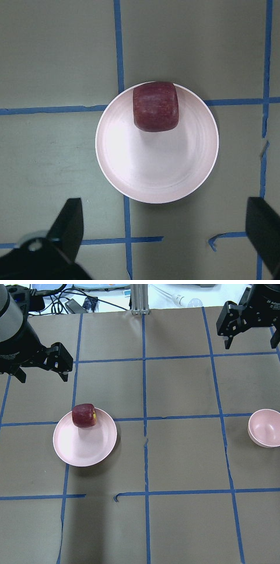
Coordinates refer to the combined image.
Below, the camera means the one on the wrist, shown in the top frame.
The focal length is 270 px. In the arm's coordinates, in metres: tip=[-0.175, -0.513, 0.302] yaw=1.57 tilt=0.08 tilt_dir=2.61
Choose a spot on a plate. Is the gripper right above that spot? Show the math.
Plate: at (157, 172)
Going straight down, the gripper lands at: (148, 138)
Offset right in the image ≈ 0.015 m
Offset up in the image ≈ -0.059 m
Image right, in the arm's axes = (cos(yaw), sin(yaw)) = (cos(1.57), sin(1.57)) = (0.001, 1.000)
Image up, in the arm's axes = (-sin(yaw), cos(yaw)) = (-1.000, 0.001)
Move = offset right × image right + offset up × image up = 0.015 × (0.001, 1.000) + (-0.059) × (-1.000, 0.001) = (0.059, 0.015) m
New position = tip + move = (-0.175, -0.513) + (0.059, 0.015) = (-0.116, -0.498) m
Length of the move = √(0.059² + 0.015²) = 0.061 m
Lined up (within 0.02 m)? 0.061 ≥ 0.02, so no
